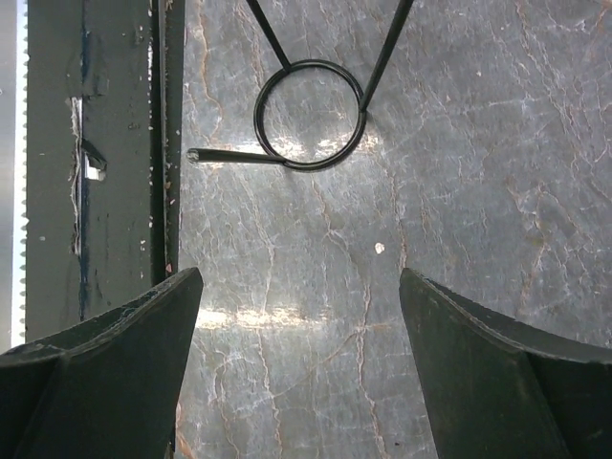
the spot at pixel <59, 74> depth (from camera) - 30.9 cm
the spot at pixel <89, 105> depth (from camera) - 30.4 cm
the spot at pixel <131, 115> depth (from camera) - 29.8 cm
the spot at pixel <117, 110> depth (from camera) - 30.0 cm
